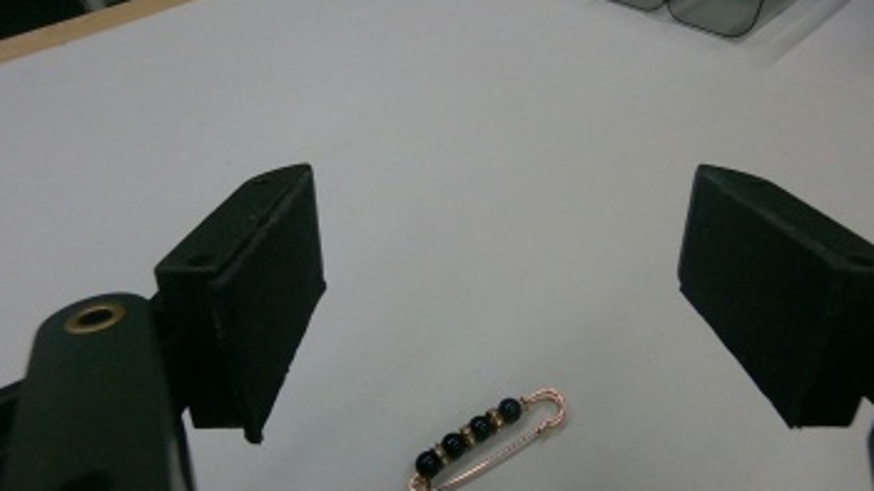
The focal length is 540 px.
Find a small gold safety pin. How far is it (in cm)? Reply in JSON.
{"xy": [461, 442], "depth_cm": 16.6}
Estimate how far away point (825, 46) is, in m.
0.338
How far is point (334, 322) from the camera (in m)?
0.206
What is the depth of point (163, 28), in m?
0.405
